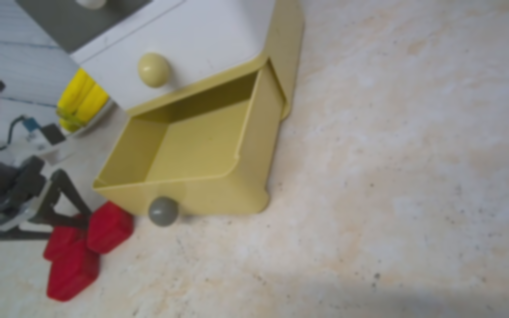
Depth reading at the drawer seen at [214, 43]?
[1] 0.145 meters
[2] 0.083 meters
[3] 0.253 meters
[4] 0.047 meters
3
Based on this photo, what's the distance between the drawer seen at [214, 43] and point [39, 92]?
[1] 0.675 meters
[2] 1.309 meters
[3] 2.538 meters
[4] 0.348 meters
1
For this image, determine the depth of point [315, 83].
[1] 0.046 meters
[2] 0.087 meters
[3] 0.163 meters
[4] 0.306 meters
4
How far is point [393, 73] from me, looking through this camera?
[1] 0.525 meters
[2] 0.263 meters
2
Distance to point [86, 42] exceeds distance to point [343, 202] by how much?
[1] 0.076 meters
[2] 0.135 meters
1
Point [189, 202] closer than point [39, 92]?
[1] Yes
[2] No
1
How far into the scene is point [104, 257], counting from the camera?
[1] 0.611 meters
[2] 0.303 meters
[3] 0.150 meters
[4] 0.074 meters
2
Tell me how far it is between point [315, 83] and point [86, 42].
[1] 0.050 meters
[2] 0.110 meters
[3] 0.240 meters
3
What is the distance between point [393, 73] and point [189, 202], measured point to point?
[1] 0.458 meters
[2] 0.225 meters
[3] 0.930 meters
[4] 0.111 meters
2
